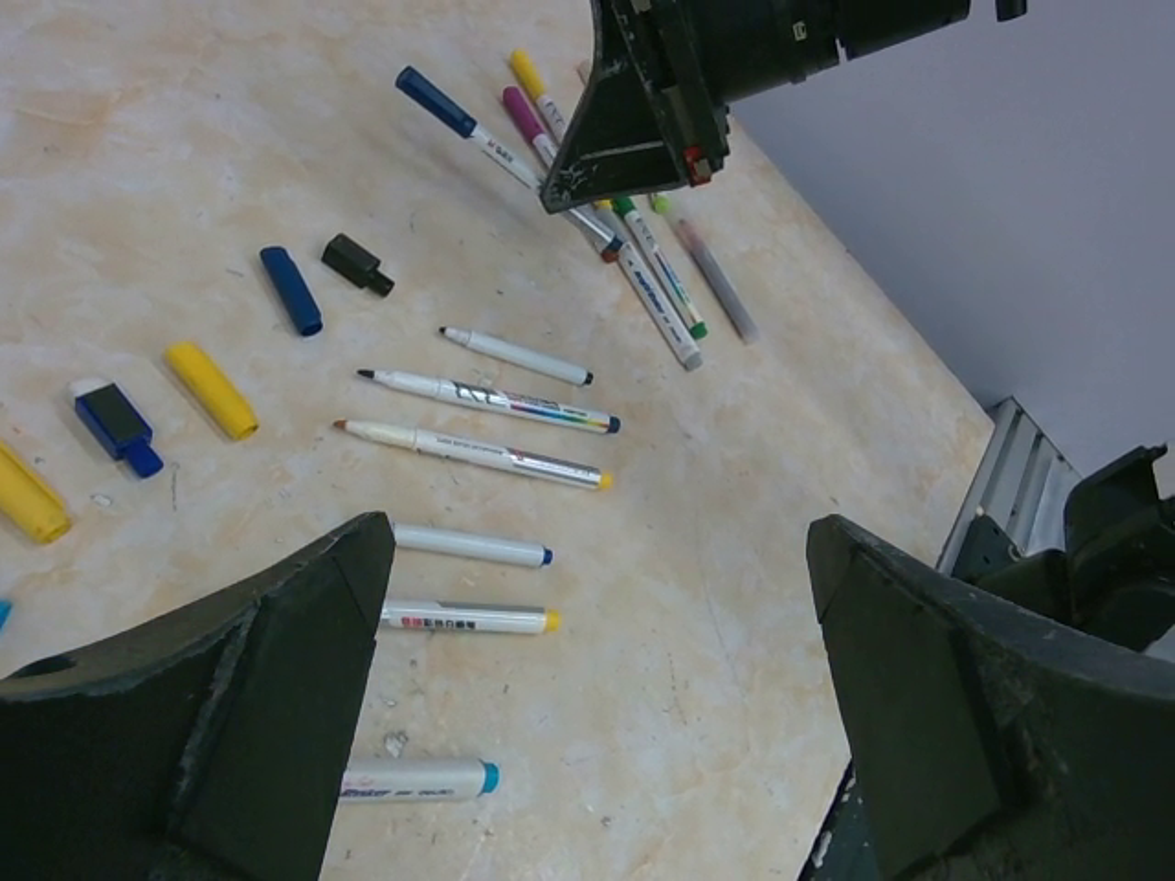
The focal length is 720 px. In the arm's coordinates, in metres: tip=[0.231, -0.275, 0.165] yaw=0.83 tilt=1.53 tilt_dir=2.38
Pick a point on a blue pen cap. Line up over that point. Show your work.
Blue pen cap: pixel (283, 274)
Going straight down, the gripper lands at: (393, 719)
Offset right in the image: about -0.086 m
Offset up in the image: about 0.169 m
Image right, in the arm's axes = (cos(yaw), sin(yaw)) = (cos(0.83), sin(0.83)) = (0.675, 0.738)
Image up, in the arm's axes = (-sin(yaw), cos(yaw)) = (-0.738, 0.675)
Move = offset right * image right + offset up * image up = -0.086 * (0.675, 0.738) + 0.169 * (-0.738, 0.675) = (-0.183, 0.051) m
Target = tip + move = (0.231, -0.275) + (-0.183, 0.051) = (0.048, -0.224) m
Distance to move = sqrt((-0.183)^2 + 0.051^2) = 0.190 m
Lined up already (within 0.02 m)? 0.190 >= 0.02, so no
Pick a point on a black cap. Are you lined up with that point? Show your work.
Black cap: pixel (344, 256)
Going straight down, the gripper lands at: (393, 719)
Offset right in the image: about -0.066 m
Offset up in the image: about 0.192 m
Image right, in the arm's axes = (cos(yaw), sin(yaw)) = (cos(0.83), sin(0.83)) = (0.675, 0.738)
Image up, in the arm's axes = (-sin(yaw), cos(yaw)) = (-0.738, 0.675)
Move = offset right * image right + offset up * image up = -0.066 * (0.675, 0.738) + 0.192 * (-0.738, 0.675) = (-0.186, 0.081) m
Target = tip + move = (0.231, -0.275) + (-0.186, 0.081) = (0.045, -0.194) m
Distance to move = sqrt((-0.186)^2 + 0.081^2) = 0.203 m
Lined up (within 0.02 m)? 0.203 >= 0.02, so no
